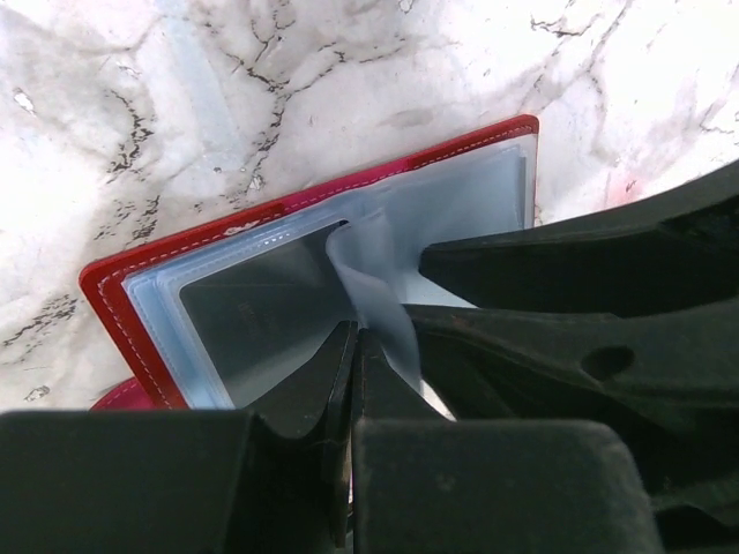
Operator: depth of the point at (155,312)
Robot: About 12.7 cm.
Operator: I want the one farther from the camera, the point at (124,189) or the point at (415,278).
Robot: Looks like the point at (415,278).
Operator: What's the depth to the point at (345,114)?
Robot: Estimated at 13.3 cm.
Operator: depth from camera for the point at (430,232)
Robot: The depth is 16.2 cm.
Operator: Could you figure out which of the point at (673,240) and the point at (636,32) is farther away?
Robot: It would be the point at (636,32).
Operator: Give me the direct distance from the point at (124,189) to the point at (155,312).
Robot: I get 3.4 cm.
